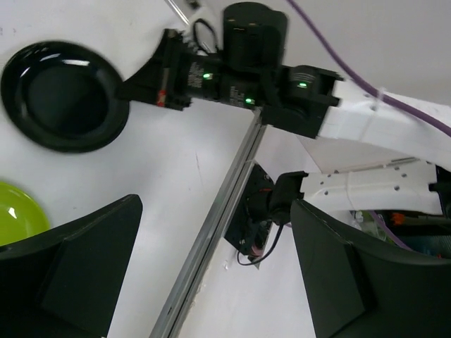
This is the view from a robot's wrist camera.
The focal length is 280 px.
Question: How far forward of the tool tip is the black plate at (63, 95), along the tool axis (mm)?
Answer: 229 mm

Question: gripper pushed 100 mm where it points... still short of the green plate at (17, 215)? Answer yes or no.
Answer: no

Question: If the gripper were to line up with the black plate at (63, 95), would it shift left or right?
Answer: left

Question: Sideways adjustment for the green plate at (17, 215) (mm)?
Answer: left 231 mm

